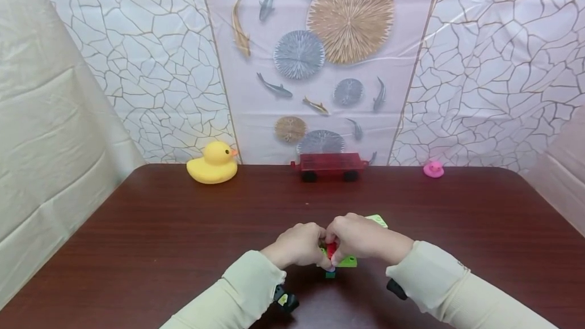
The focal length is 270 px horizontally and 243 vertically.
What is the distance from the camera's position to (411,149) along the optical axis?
693 millimetres

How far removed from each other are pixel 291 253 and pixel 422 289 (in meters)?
0.16

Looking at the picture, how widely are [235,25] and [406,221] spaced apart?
536 mm

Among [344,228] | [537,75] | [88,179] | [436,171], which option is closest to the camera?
[344,228]

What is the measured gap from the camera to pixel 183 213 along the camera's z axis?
1.999ft

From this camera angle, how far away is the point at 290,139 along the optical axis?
0.69 metres

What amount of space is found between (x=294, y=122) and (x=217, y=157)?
0.20m

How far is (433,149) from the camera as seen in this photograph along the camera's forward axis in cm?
68.0

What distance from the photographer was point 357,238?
34.8cm

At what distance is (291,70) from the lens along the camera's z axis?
1.842 feet

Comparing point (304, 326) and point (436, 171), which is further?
point (436, 171)

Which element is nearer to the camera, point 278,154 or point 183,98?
point 183,98

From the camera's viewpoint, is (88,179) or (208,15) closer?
(208,15)

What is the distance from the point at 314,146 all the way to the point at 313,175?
0.277ft

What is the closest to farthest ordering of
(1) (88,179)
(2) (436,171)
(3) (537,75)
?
(3) (537,75) < (1) (88,179) < (2) (436,171)

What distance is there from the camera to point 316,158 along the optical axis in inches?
27.54

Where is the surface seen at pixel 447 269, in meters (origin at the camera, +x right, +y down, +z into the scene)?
(0.167, 0.125, 0.287)

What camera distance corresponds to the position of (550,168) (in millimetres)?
583

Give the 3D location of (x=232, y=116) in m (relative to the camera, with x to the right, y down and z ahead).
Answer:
(-0.143, -0.127, 0.658)

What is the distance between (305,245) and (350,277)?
0.14 metres

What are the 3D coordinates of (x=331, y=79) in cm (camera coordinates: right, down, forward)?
(8.0, -19.4, 56.6)

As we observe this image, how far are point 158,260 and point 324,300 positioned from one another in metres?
0.31

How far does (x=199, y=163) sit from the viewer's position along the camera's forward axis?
26.87 inches
